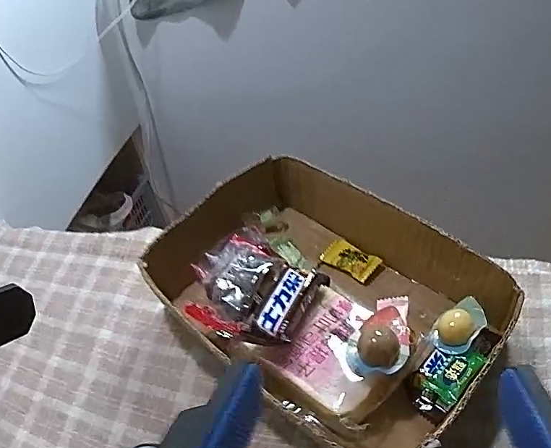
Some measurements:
In this picture, how far from the camera is pixel column 494, row 129? Round it. Approximately 70 centimeters.
In three-dimensional space, how far apart are pixel column 494, row 129 and pixel column 379, row 158? Round it. Approximately 22 centimeters.
Estimate depth: pixel column 498, row 61. Round it. Approximately 61 centimeters.
What's the z-distance of pixel column 233, row 24 from the camera? Round it. Approximately 70 centimeters.
Depth estimate for pixel column 251, row 170, please. Round it. Approximately 40 centimeters.
Find the distance between pixel column 87, row 24 and the camera. Round it. Approximately 68 centimeters.
